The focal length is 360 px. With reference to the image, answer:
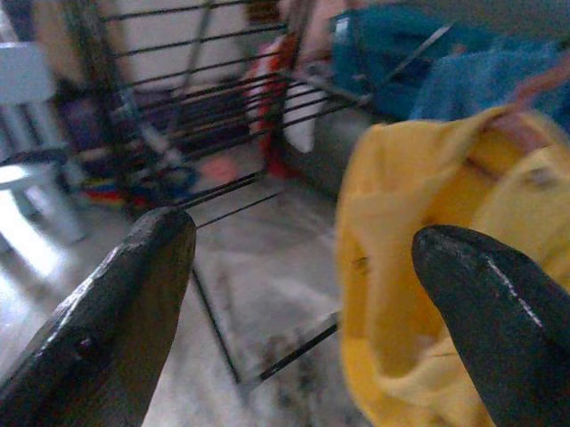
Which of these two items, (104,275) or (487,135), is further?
(487,135)

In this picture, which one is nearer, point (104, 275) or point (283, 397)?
point (104, 275)

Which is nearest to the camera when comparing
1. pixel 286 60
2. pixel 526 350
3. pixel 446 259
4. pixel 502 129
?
pixel 526 350

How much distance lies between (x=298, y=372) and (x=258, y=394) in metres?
0.10

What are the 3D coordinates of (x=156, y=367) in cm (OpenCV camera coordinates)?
(-2.8, 3.3, 7.5)

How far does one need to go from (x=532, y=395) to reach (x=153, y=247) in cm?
7.6

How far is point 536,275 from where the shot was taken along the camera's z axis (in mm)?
68

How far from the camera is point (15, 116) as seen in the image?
1.13m

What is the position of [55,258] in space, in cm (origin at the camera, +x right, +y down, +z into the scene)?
(-72.8, 14.3, 111.6)

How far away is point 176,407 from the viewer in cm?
76.3

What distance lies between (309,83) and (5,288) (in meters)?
1.04

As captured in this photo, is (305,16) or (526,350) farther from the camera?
(305,16)

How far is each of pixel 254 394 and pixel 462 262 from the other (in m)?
0.81

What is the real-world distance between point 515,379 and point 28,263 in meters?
1.34

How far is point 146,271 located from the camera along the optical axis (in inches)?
2.72

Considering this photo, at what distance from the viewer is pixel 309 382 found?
798 millimetres

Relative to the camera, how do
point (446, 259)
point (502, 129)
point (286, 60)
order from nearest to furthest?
point (446, 259) → point (502, 129) → point (286, 60)

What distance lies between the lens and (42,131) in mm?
1171

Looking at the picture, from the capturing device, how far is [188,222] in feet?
0.30

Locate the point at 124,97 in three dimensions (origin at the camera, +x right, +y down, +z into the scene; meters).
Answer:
(-0.274, -0.192, 0.595)

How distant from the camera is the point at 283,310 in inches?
37.07

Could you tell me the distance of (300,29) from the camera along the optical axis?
3.286ft
